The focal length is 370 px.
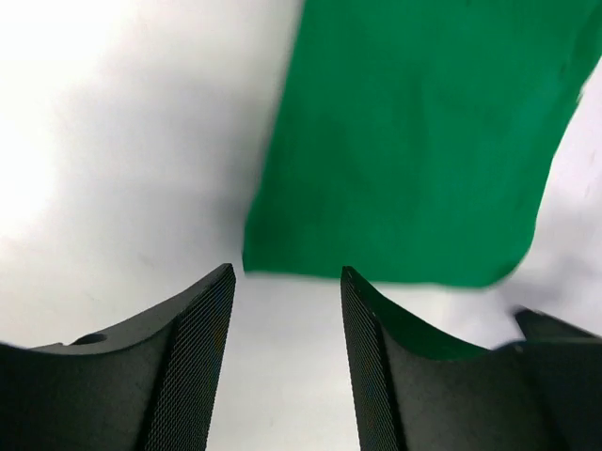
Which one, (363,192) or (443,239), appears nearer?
(363,192)

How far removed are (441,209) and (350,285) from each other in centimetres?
18.3

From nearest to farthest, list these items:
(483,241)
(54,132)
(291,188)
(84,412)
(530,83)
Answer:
(84,412)
(54,132)
(291,188)
(530,83)
(483,241)

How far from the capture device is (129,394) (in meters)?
0.060

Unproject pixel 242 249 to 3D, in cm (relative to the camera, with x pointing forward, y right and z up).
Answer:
(22.1, -3.4, -1.3)

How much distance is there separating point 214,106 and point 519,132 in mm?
230

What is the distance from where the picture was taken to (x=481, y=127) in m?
0.260

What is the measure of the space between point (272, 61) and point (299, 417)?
0.269 m

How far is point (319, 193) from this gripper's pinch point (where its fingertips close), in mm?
90

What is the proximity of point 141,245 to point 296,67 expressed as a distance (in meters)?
0.125

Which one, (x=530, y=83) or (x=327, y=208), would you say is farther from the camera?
(x=530, y=83)

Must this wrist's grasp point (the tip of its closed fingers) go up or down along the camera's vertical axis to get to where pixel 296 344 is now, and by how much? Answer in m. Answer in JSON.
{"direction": "down", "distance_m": 0.068}

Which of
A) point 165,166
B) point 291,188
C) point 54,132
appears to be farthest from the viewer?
point 291,188

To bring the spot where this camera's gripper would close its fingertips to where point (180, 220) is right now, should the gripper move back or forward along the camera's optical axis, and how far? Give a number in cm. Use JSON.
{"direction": "forward", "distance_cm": 5.0}

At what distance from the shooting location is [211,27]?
171mm

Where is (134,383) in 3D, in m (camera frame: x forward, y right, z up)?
(0.062, -0.028, -0.026)

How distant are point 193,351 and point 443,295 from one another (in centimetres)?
27.4

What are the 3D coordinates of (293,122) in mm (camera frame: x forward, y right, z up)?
(204, -3, 58)

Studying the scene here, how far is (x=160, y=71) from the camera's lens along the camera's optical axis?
0.554 feet

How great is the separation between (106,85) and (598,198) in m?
0.436

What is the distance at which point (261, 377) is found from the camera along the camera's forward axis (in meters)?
0.267

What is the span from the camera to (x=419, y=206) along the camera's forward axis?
0.267m

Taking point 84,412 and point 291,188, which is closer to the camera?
point 84,412

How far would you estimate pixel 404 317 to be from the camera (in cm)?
9.2

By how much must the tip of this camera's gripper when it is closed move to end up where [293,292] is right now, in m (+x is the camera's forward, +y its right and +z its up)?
(0.101, 0.002, -0.026)

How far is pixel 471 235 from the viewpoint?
0.303m

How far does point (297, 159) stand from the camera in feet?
0.701
